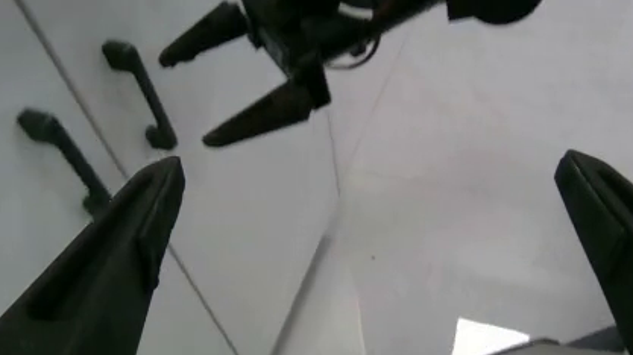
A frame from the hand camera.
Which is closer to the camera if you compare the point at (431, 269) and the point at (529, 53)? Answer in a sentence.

Depth-wise, of the point at (431, 269) and the point at (529, 53), the nearer is the point at (431, 269).

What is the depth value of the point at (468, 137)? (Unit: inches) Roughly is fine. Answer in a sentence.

The camera sees the point at (468, 137) at a depth of 46 in.

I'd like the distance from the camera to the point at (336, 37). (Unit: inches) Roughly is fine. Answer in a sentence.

The point at (336, 37) has a depth from the camera of 14 in.

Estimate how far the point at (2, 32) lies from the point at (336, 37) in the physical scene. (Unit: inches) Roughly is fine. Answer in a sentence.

In the real scene, the point at (336, 37) and the point at (2, 32) are separated by 8 in, point to point.

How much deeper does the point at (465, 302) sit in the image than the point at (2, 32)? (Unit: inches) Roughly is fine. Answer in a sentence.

Measured from the camera, the point at (465, 302) sits behind the point at (2, 32) by 24 in.

